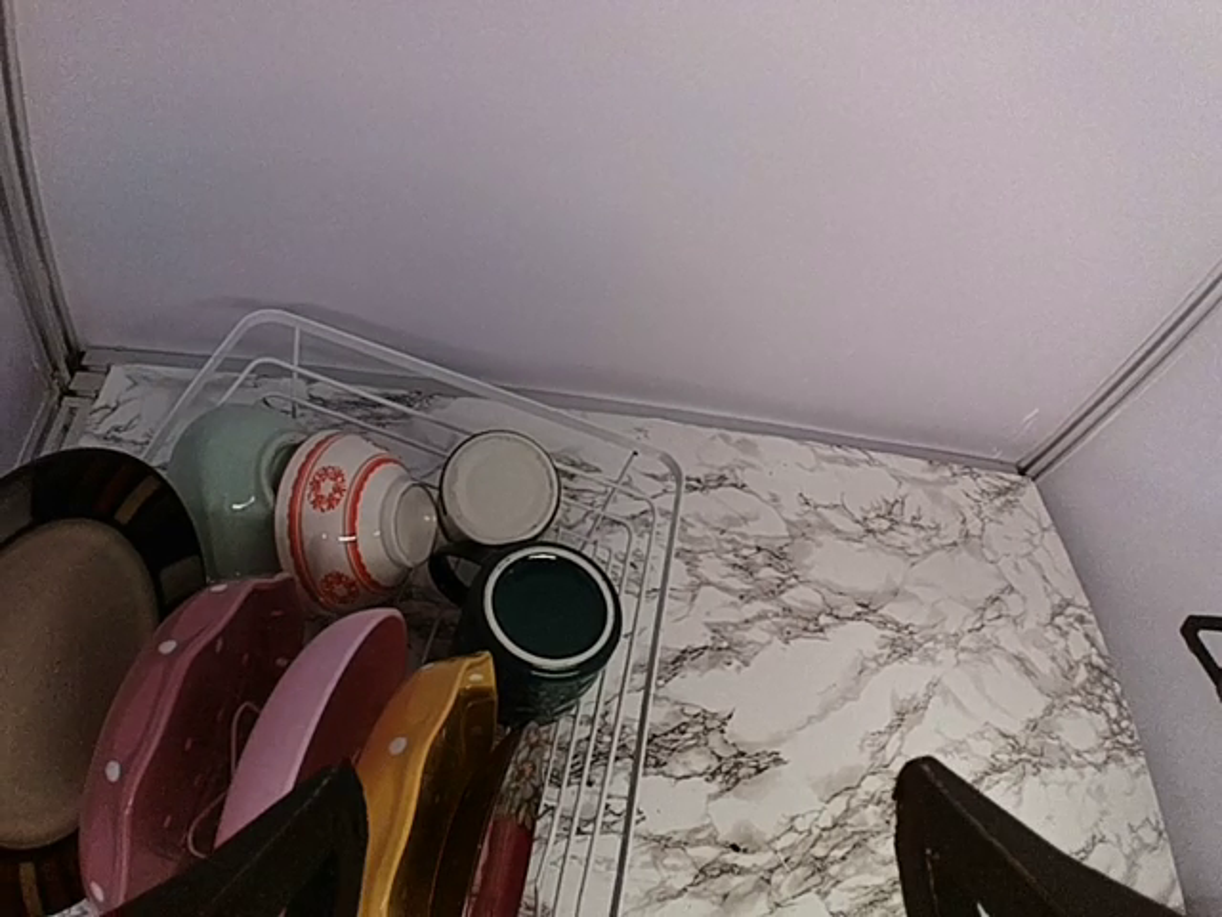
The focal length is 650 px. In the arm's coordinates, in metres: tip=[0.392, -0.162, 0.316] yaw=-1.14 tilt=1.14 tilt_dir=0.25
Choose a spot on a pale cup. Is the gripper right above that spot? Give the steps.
Pale cup: at (344, 516)
Spot straight below the gripper: (485, 865)
Gap right in the image ≈ -0.085 m
Gap up in the image ≈ 0.171 m
Image right, in the arm's axes = (cos(yaw), sin(yaw)) = (cos(-1.14), sin(-1.14)) = (0.418, -0.909)
Image up, in the arm's axes = (-sin(yaw), cos(yaw)) = (0.909, 0.418)
Move = gap right · image right + gap up · image up = -0.085 · (0.418, -0.909) + 0.171 · (0.909, 0.418) = (0.120, 0.149) m
Target = tip + move = (0.392, -0.162) + (0.120, 0.149) = (0.512, -0.013) m
Distance to move = √(0.120² + 0.149²) = 0.191 m
Lined up (within 0.02 m)? 0.191 ≥ 0.02, so no
